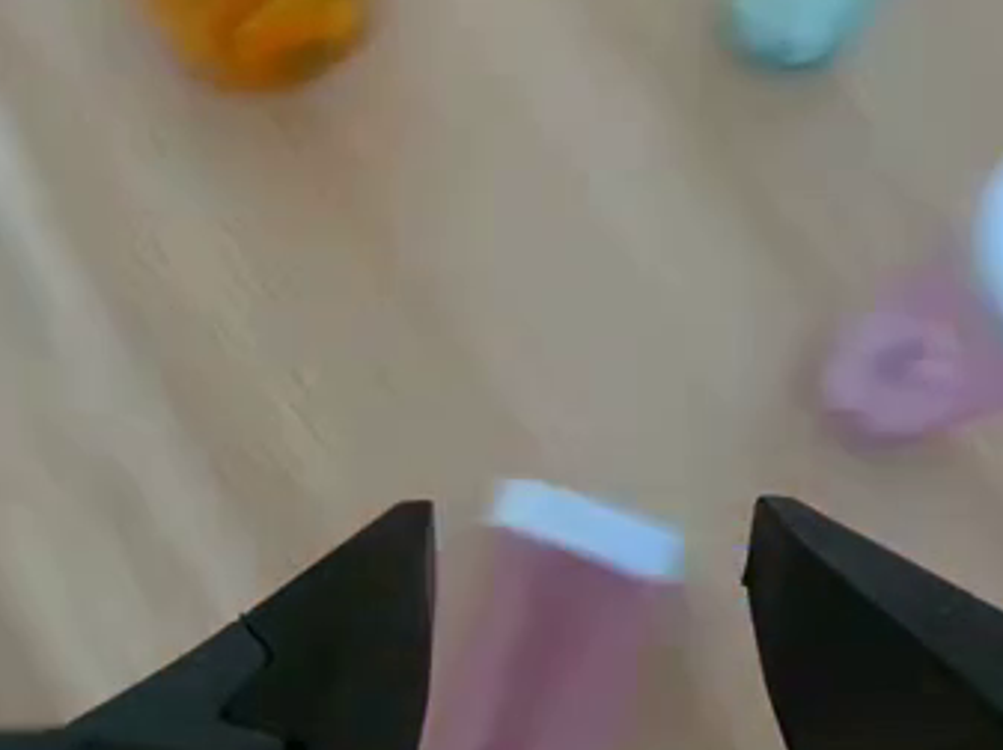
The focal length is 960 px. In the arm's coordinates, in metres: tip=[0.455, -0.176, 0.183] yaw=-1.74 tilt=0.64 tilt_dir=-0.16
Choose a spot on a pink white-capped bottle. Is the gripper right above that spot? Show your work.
Pink white-capped bottle: at (540, 656)
Going straight down, the gripper lands at: (550, 607)
Offset right in the picture ≈ -0.003 m
Offset up in the picture ≈ -0.014 m
Picture right, in the arm's axes = (cos(yaw), sin(yaw)) = (cos(-1.74), sin(-1.74)) = (-0.168, -0.986)
Picture up, in the arm's axes = (-sin(yaw), cos(yaw)) = (0.986, -0.168)
Move = offset right * picture right + offset up * picture up = -0.003 * (-0.168, -0.986) + (-0.014) * (0.986, -0.168) = (-0.013, 0.005) m
New position = tip + move = (0.455, -0.176) + (-0.013, 0.005) = (0.442, -0.171) m
Distance to move = sqrt((-0.013)^2 + 0.005^2) = 0.014 m
Lined up (within 0.02 m)? 0.014 < 0.02, so yes
